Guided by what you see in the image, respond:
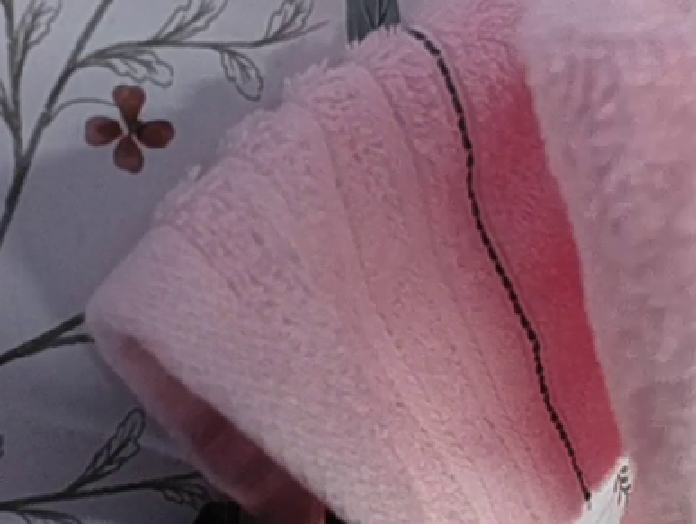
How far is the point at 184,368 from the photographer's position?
0.079m

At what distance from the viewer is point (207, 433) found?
91mm

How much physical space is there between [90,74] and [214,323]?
0.038 metres

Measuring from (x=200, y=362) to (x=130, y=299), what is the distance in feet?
0.042

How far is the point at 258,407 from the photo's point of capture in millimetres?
82

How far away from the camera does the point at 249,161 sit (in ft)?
0.282

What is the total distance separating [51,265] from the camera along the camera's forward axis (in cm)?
7.6

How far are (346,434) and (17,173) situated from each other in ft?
0.198

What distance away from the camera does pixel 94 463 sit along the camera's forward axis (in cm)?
8.3

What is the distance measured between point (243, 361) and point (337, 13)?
60 millimetres

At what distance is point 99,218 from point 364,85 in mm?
45

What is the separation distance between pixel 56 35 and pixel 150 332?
0.140 ft

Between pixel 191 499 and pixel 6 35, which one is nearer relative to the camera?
pixel 6 35

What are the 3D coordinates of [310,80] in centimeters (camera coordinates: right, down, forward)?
(-0.6, -2.9, 9.6)

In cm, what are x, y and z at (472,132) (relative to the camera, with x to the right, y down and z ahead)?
(2.2, -2.2, 10.4)

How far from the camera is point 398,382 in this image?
0.098 metres

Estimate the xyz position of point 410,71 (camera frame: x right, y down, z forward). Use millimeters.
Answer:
(11, -31, 98)

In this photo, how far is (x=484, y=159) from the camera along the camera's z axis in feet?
0.346

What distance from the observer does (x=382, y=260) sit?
0.094m

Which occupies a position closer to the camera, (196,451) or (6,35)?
(6,35)
